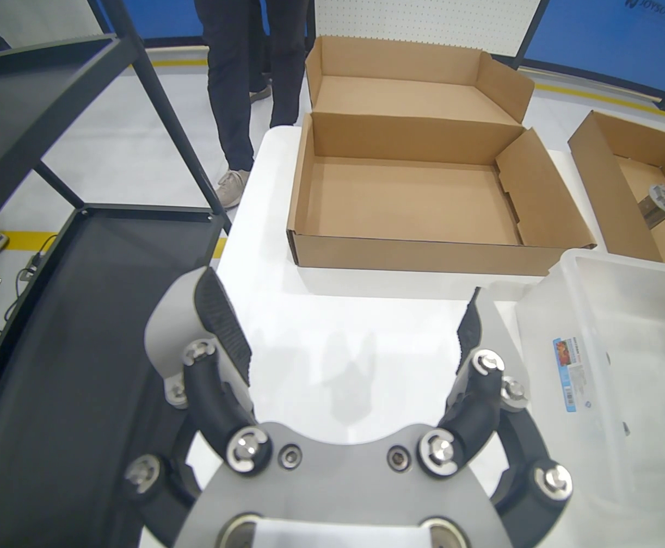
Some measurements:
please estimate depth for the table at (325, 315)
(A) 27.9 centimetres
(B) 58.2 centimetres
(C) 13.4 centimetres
(A) 27.9 centimetres
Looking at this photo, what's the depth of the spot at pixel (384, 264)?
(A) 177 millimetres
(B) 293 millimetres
(B) 293 millimetres
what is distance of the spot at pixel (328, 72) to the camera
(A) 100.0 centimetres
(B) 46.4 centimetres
(B) 46.4 centimetres
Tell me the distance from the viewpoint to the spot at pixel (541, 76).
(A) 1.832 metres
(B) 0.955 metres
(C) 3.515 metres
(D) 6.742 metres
(A) 1.832 metres
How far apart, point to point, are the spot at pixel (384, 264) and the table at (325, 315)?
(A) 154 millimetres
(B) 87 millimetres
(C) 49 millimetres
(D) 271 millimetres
(B) 87 millimetres
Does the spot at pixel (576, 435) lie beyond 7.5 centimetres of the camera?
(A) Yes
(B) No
(A) Yes
